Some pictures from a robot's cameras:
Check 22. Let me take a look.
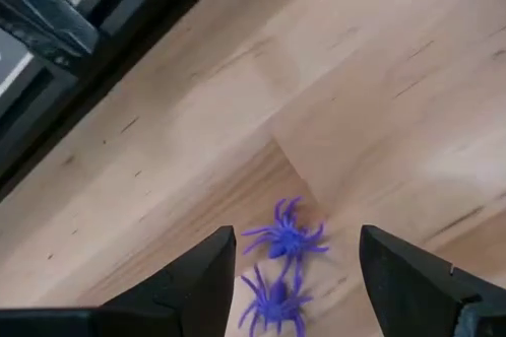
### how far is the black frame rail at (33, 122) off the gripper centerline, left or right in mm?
I'd say 112 millimetres to the left.

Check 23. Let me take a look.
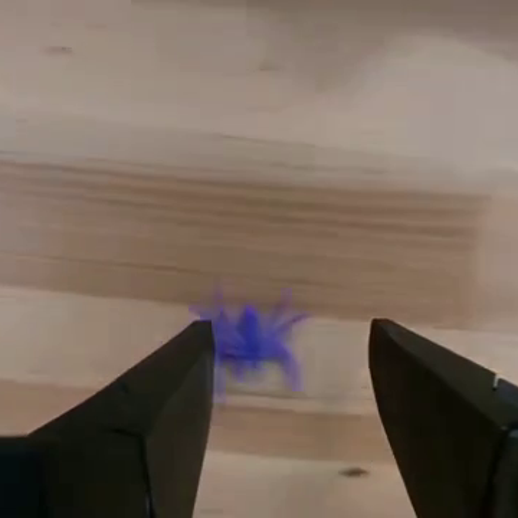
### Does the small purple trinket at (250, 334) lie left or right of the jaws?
Left for the small purple trinket at (250, 334).

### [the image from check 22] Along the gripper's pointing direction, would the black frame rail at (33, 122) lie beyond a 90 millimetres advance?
no

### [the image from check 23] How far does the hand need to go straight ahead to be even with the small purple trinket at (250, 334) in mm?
15 millimetres along the approach axis.

